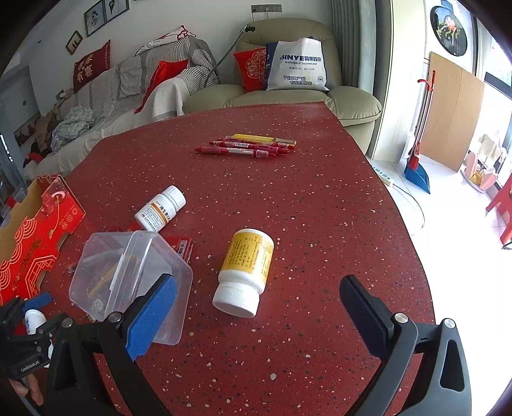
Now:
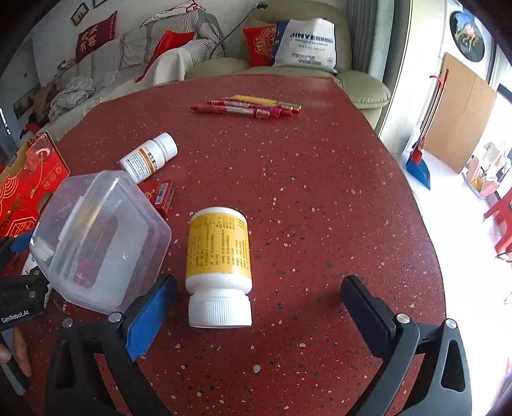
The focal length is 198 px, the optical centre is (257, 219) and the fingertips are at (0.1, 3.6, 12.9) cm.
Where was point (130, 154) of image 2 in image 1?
[144, 208]
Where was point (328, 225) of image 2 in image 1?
[324, 257]
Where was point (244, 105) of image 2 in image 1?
[244, 145]
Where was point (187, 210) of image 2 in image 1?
[205, 253]
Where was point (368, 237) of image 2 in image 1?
[359, 264]
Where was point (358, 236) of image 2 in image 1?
[350, 264]
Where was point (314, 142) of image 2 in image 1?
[310, 179]
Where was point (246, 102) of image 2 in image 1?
[246, 142]
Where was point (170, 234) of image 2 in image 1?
[192, 274]
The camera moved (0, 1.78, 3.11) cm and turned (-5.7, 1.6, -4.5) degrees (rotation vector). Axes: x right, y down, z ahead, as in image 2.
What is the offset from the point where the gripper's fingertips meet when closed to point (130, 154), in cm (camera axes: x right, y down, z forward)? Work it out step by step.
In image 1: (144, 208)
Lens distortion: too large to triangulate
Depth ≈ 15.5 cm
Right of the camera ≈ -12.3 cm
Down from the camera ≈ -6.3 cm
Offset = (right, down, depth) − fingertips = (-12.3, -6.3, 15.5) − (0.1, 3.6, 12.9) = (-12.4, -9.9, 2.6) cm
Between the fingers? no
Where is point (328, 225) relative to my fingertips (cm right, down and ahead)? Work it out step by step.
In image 1: (324, 257)
Lens distortion: too large to triangulate
Depth ≈ 14.4 cm
Right of the camera ≈ 5.4 cm
Down from the camera ≈ 0.5 cm
Offset = (right, down, depth) − fingertips = (5.4, 0.5, 14.4) − (0.1, 3.6, 12.9) = (5.3, -3.1, 1.5) cm
Between the fingers? no
